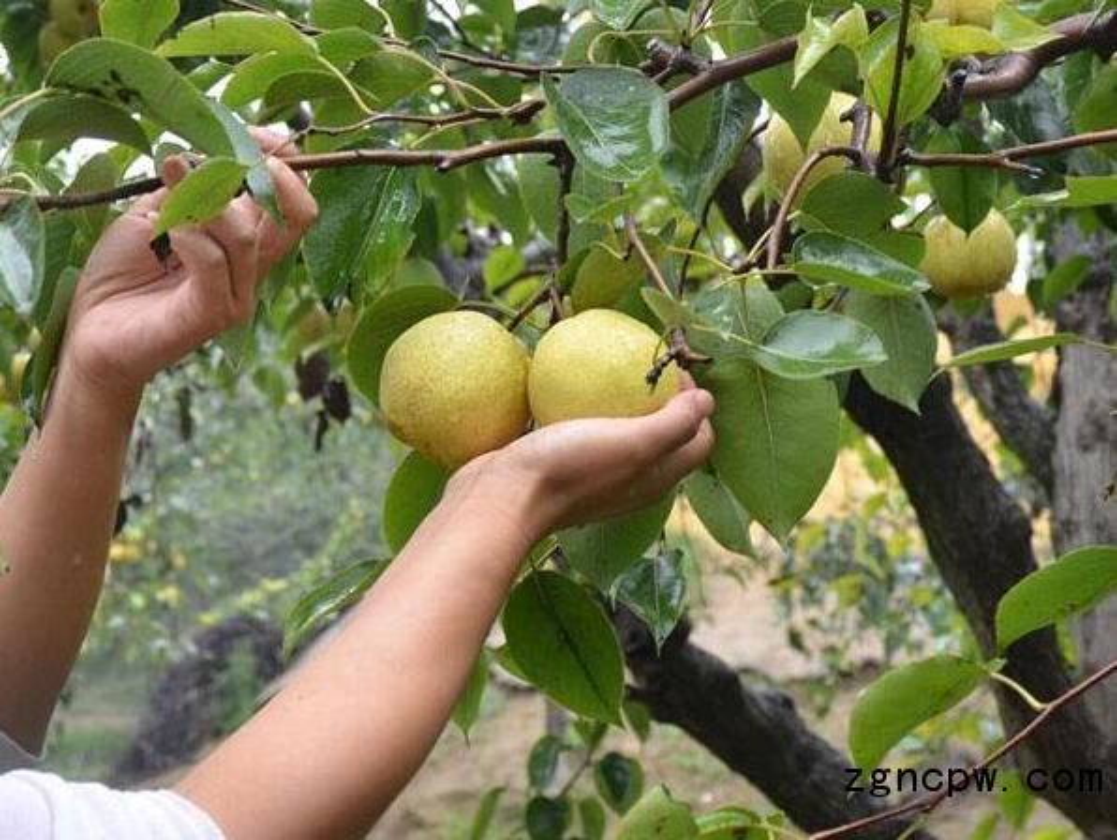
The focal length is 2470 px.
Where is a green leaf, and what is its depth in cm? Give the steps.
Position in the image: (141, 89)
Endpoints: (66, 51), (231, 141)
Apparent size = sqrt((231 - 66)^2 + (141 - 51)^2) = 188 px
Real size ≈ 9.4 cm
Distance = focal length * real size / apparent size = 2470 * 9.4 / 188 = 123.5 cm
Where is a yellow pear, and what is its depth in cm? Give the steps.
Position in the image: (454, 387)
Endpoints: (418, 450), (493, 321)
Apparent size = sqrt((493 - 418)^2 + (450 - 321)^2) = 149 px
Real size ≈ 8.1 cm
Distance = focal length * real size / apparent size = 2470 * 8.1 / 149 = 134.3 cm
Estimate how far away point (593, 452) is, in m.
1.267
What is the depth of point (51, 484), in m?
1.583
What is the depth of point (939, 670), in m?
1.437
